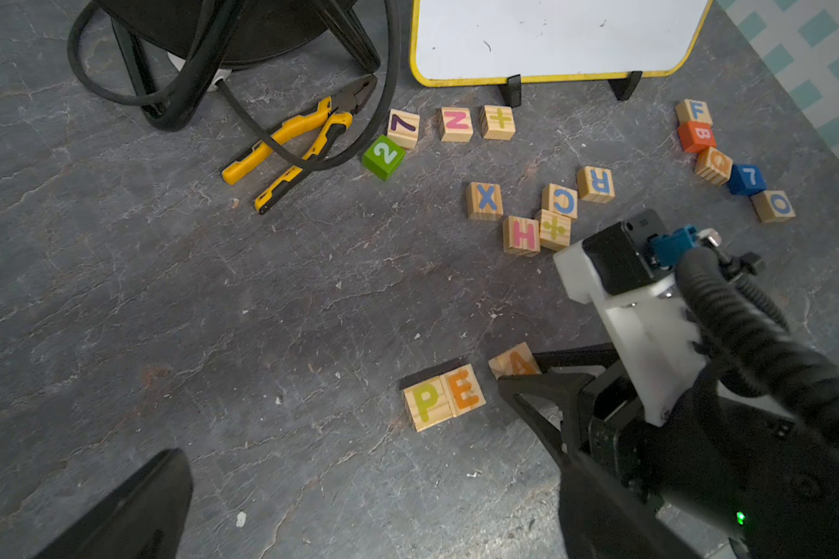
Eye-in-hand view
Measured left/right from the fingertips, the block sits 12.2 centimeters right.
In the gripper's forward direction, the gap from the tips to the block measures 18.2 centimeters.
